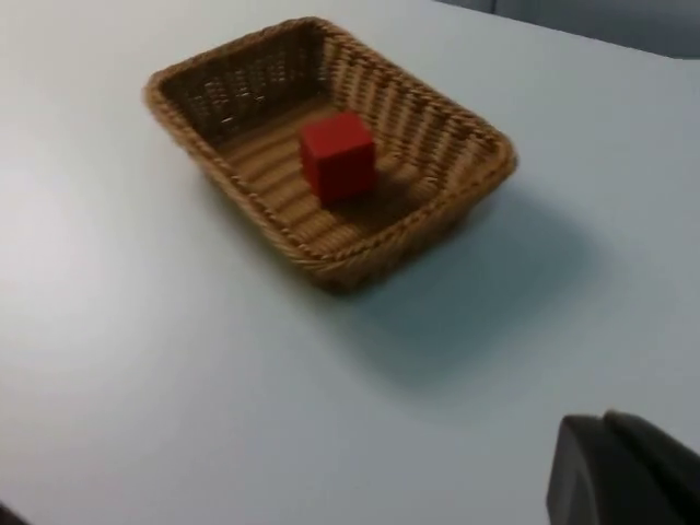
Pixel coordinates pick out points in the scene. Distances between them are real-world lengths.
How far would I have to move to get from point (216, 276) to point (549, 132) in a straight line? Tell me briefly.
roughly 0.337 meters
Find the real distance, not the image one, between point (149, 399) and point (296, 90). Tell me briefly.
Looks like 0.360 meters.
Could you estimate how far point (549, 132) is from the camera? Tell me briefly.
Maybe 0.624 meters.
How far are point (209, 397) and point (432, 202) from each other? Tell me briefly.
Looks like 0.207 meters.
What is the depth value of point (216, 276)? Tell me briefly.
Maybe 0.516 meters.
